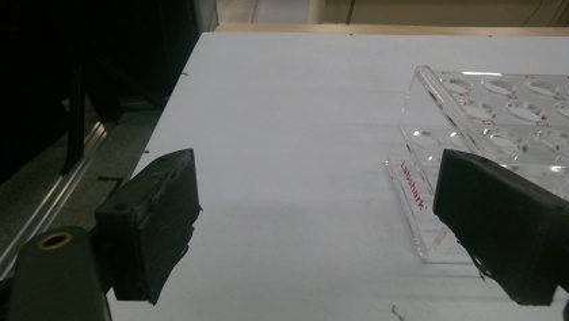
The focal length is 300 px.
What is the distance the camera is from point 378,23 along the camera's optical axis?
1488mm

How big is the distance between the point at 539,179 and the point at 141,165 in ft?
0.73

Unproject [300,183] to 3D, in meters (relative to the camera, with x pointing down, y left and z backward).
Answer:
(0.015, -0.010, -0.196)

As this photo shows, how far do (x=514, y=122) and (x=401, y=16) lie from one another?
158.2 centimetres

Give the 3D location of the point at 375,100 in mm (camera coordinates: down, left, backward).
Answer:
(-56, -86, -276)

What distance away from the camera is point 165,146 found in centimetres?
22.0

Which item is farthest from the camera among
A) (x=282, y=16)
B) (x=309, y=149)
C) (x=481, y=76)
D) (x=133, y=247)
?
(x=282, y=16)

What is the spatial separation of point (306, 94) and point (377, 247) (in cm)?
16.6

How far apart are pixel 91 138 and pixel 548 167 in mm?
1473

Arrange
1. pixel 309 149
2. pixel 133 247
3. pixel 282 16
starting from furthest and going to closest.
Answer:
pixel 282 16 > pixel 309 149 > pixel 133 247

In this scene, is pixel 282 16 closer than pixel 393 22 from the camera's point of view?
No

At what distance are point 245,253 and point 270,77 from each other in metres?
0.20

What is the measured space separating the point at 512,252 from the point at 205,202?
0.15 meters

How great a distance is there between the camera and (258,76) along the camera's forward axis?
304mm

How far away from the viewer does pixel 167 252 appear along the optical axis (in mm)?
72

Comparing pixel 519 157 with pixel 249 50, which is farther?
pixel 249 50

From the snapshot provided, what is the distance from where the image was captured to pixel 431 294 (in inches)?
5.63

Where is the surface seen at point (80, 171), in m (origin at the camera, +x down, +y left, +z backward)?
(0.042, 0.786, -1.131)

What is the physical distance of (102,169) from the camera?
45.20 inches

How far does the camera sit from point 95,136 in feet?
4.19

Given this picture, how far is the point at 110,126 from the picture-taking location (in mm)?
1355

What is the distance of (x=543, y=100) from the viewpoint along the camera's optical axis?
147mm

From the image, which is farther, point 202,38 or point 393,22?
point 393,22
